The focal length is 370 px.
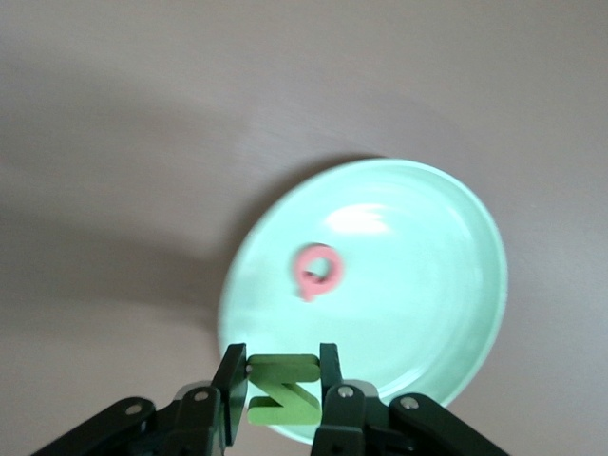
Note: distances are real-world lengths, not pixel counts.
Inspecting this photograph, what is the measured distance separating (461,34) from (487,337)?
20.9 cm

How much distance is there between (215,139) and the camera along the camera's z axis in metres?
0.208

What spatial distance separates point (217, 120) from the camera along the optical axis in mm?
206

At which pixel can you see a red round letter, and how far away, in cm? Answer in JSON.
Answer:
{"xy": [317, 272], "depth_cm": 23.5}

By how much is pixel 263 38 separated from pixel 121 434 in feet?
0.640

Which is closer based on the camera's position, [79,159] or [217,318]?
[79,159]

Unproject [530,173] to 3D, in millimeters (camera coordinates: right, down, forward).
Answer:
(169, -42, 274)

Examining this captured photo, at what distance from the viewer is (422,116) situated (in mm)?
240

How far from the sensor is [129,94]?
191 millimetres

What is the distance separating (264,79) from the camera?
0.208 meters

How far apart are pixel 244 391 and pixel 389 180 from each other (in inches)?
5.77

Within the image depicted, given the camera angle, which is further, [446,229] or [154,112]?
[446,229]

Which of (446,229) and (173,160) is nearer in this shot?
(173,160)

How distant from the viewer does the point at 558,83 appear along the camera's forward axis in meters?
0.265

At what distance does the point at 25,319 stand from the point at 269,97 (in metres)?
0.183

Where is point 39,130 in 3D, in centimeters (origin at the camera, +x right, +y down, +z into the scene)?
(-13.5, -5.0, 18.4)

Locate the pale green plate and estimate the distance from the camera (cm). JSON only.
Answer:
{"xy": [427, 257], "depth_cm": 25.6}

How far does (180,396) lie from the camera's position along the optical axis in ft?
0.403

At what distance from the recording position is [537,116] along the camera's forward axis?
0.266 metres
